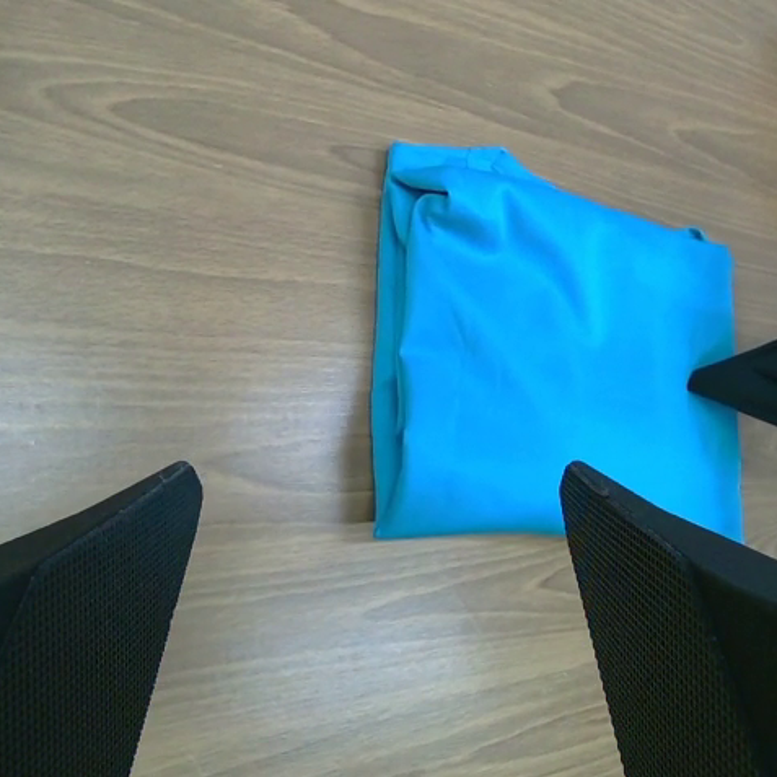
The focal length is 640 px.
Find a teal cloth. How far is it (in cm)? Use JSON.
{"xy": [549, 321], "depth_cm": 31.7}
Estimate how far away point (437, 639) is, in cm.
29.3
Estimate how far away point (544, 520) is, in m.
0.30
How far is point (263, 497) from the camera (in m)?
0.27
